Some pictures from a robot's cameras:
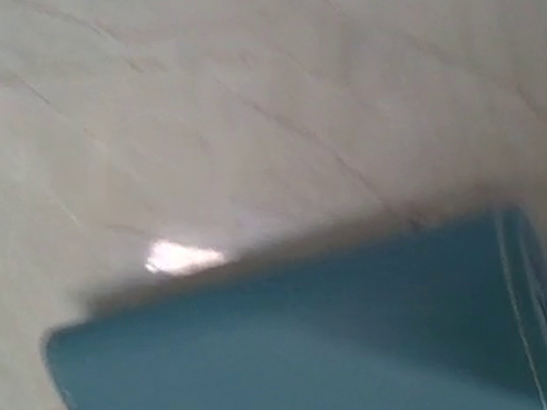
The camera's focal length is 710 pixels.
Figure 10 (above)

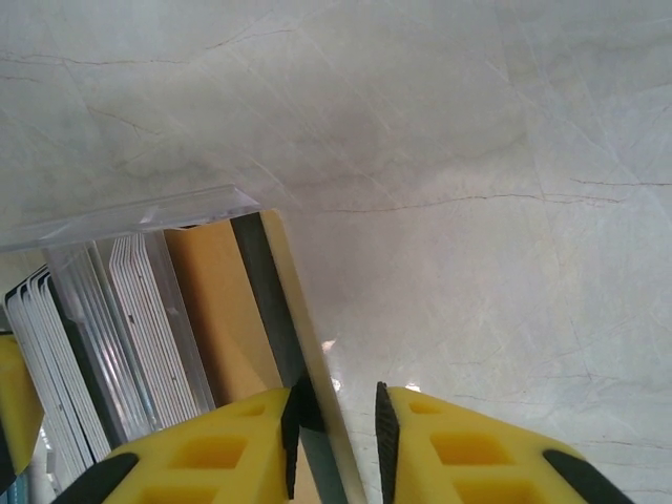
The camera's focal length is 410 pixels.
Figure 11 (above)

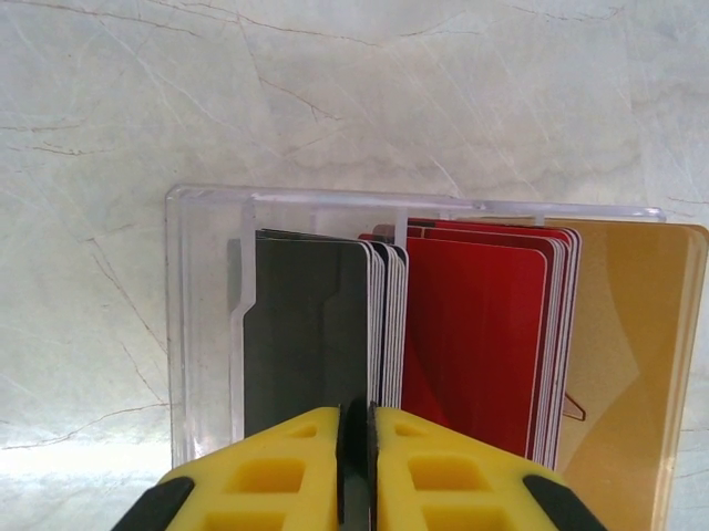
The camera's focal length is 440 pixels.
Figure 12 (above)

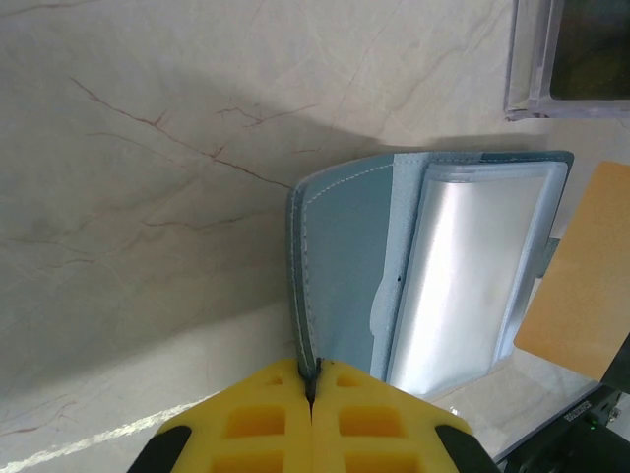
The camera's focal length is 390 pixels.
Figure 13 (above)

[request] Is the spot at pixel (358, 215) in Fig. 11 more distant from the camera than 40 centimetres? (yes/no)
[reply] No.
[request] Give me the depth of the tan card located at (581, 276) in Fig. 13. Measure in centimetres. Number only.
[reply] 14.9
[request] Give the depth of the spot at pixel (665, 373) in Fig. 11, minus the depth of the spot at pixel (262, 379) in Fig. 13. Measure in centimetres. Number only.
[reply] 10.0
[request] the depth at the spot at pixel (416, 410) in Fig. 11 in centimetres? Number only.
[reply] 7.9
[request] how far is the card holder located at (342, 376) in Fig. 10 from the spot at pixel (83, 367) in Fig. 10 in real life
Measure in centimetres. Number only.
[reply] 5.8
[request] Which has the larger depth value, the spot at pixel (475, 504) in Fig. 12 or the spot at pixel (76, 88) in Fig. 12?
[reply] spot at pixel (76, 88) in Fig. 12
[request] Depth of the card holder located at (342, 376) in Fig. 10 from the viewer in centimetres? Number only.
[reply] 12.5
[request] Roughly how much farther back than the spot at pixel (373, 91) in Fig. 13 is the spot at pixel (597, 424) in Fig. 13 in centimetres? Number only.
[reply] 23.6
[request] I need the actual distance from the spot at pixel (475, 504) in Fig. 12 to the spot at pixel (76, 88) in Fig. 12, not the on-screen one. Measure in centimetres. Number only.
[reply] 13.3
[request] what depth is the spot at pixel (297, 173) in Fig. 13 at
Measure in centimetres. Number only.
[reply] 10.4
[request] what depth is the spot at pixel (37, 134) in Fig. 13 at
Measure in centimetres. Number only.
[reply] 7.1
